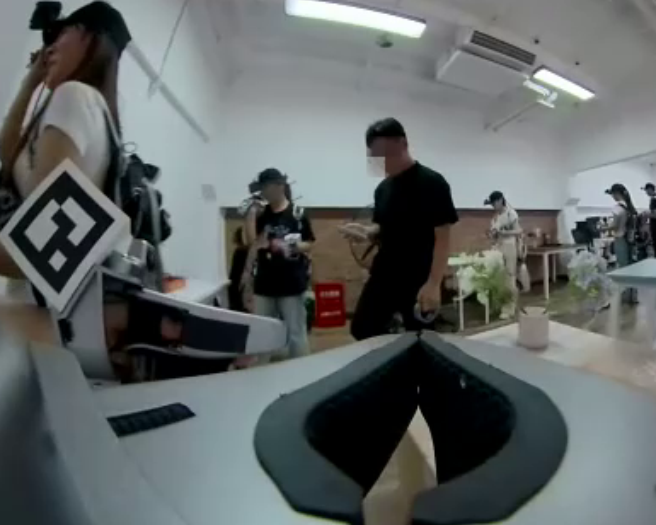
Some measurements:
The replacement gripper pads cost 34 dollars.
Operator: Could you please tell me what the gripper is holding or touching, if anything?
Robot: The gripper does not appear to be holding any object.
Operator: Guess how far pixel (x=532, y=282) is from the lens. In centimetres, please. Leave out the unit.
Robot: 341
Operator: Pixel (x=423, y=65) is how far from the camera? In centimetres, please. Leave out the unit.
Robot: 249
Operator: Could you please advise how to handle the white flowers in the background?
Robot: Gently, without crushing the petals
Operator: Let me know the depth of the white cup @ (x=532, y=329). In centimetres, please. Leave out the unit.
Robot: 52
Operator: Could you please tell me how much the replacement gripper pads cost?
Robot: 34 dollars
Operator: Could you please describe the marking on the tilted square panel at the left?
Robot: Black and white blocky marker pattern
